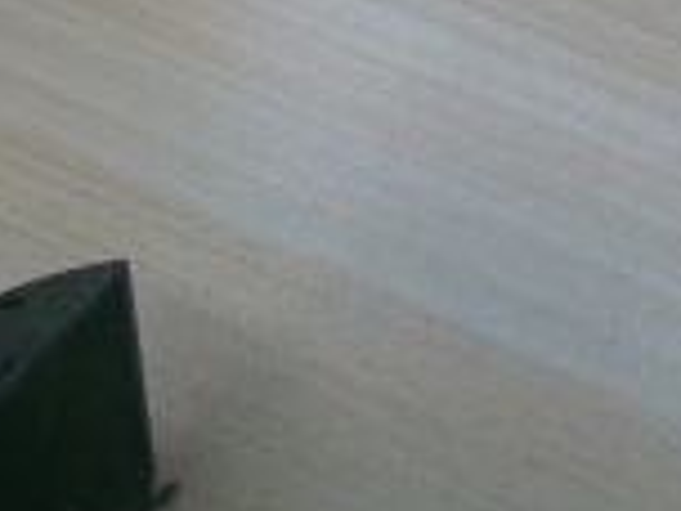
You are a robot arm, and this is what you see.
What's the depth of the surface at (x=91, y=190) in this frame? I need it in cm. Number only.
12.0
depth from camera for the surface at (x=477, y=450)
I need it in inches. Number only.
3.9
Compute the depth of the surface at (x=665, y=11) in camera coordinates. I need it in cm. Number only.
11.9
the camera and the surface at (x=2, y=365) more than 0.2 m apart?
nope
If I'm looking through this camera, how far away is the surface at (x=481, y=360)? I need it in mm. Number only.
102
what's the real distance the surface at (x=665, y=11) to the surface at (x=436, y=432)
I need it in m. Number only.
0.062
